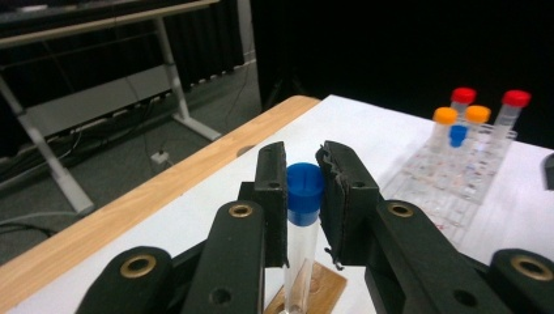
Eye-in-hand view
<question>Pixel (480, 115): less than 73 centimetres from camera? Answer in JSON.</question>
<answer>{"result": true}</answer>
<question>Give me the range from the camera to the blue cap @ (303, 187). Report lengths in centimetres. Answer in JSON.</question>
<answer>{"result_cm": 8.7}</answer>
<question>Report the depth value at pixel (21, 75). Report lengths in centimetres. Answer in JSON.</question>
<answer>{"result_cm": 145.3}</answer>
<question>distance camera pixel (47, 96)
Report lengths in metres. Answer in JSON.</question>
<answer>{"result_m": 1.556}</answer>
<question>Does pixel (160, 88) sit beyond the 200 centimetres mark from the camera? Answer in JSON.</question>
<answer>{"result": false}</answer>
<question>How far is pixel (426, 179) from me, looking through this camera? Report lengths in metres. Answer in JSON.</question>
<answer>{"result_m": 0.295}</answer>
